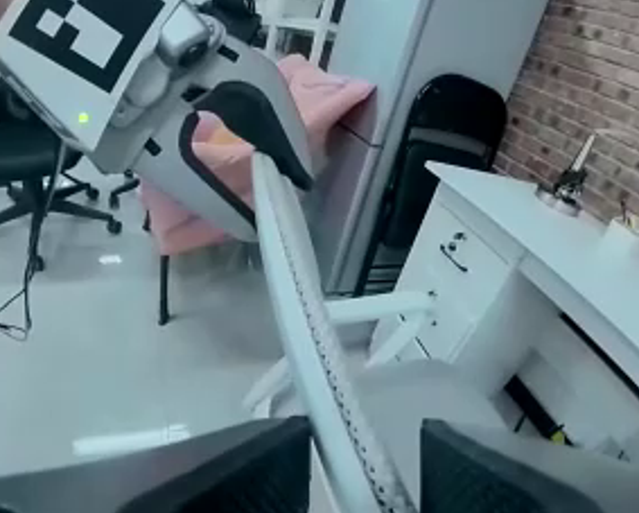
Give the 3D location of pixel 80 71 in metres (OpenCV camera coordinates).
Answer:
(-0.118, -0.088, 0.139)

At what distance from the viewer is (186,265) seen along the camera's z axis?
1446 mm

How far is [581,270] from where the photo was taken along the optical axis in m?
0.548

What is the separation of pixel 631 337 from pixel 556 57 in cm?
111.8

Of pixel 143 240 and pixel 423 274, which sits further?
pixel 143 240

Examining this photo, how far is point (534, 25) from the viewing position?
95.5 cm

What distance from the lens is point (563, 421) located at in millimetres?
938

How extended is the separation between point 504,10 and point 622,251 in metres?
0.871

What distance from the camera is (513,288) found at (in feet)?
2.324

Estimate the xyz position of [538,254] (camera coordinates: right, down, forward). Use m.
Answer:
(0.409, -0.004, 0.559)

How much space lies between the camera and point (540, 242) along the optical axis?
60.7 centimetres

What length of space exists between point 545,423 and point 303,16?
2.735 metres

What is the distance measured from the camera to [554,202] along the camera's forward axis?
844 mm

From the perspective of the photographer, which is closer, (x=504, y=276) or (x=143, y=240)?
(x=504, y=276)

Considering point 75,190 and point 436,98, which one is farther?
point 75,190

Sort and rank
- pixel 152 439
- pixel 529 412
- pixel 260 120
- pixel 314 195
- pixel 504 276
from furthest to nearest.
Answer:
pixel 314 195 > pixel 529 412 > pixel 152 439 > pixel 504 276 > pixel 260 120

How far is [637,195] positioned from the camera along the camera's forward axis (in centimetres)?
77.2

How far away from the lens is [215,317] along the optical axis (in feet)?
4.113

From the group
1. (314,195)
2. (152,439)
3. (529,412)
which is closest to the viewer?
(152,439)

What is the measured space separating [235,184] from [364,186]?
434 mm

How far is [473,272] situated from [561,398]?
0.669m

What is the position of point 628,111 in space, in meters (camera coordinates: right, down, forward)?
(0.961, -0.467, 0.767)

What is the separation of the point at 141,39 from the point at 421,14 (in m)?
0.988
